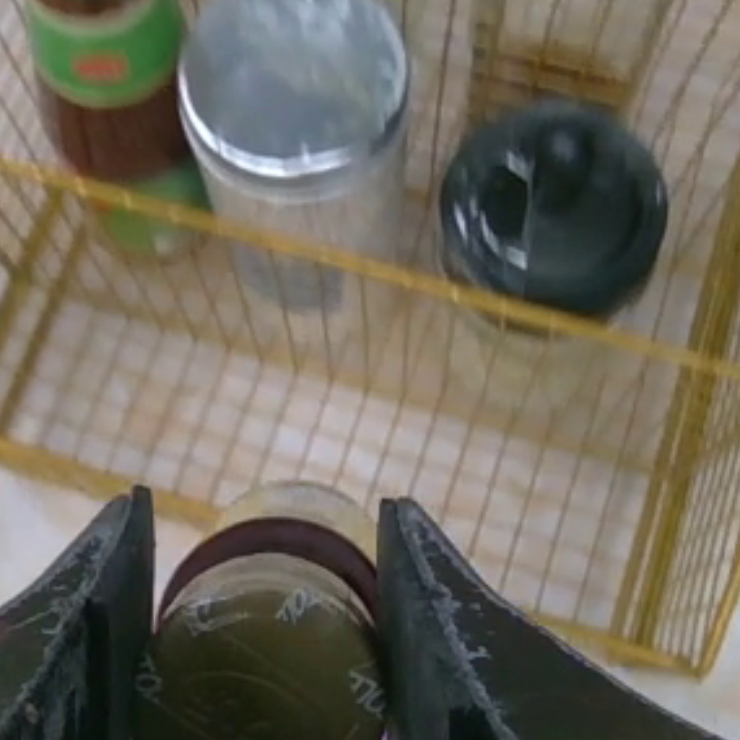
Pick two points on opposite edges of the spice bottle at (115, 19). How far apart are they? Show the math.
Real size ≈ 3.8 cm
Edges: (29, 37), (176, 7)
Apparent size = √((176 - 29)² + (37 - 7)²) = 150 px
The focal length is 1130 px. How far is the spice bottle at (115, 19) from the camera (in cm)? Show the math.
Depth = focal length · real size / apparent size = 1130 · 3.8 / 150 = 28.6 cm
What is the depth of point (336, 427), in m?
0.441
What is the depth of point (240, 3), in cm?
28.2
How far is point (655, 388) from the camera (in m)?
0.436
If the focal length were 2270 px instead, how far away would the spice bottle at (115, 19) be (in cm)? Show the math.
Depth = focal length · real size / apparent size = 2270 · 3.8 / 150 = 57.5 cm
